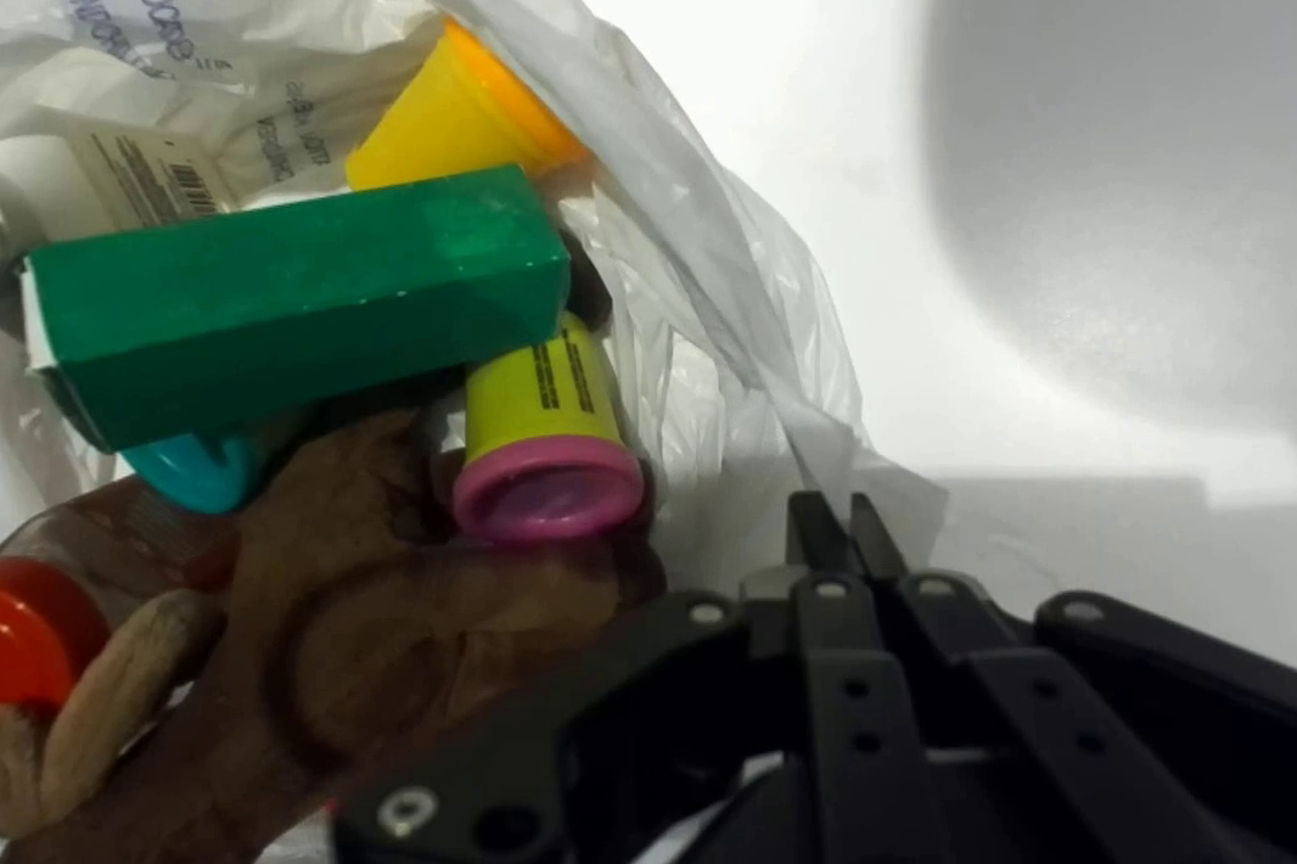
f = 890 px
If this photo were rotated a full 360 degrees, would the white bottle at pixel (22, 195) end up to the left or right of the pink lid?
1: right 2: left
2

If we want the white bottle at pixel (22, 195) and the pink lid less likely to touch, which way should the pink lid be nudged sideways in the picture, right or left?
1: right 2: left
1

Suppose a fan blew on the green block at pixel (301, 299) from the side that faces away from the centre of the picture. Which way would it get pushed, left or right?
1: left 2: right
2

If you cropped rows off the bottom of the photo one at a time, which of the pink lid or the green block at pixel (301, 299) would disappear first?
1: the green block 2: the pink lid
2

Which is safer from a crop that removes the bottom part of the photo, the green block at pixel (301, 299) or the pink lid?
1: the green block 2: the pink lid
1

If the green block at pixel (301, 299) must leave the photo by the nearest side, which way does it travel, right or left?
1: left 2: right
1

